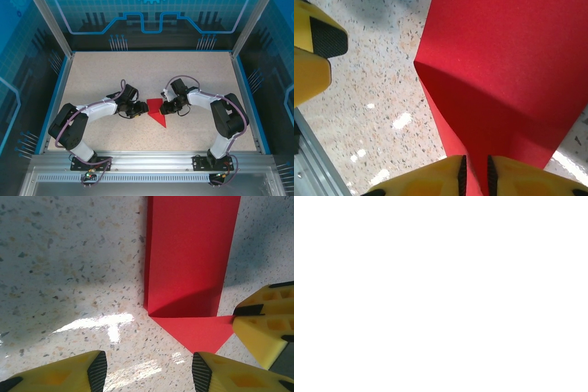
| fingertip-to-paper located at x=529, y=30 lateral offset | 0.9 inches right |
| the paper located at x=529, y=30 ahead of fingertips along the tool axis | 1.3 inches |
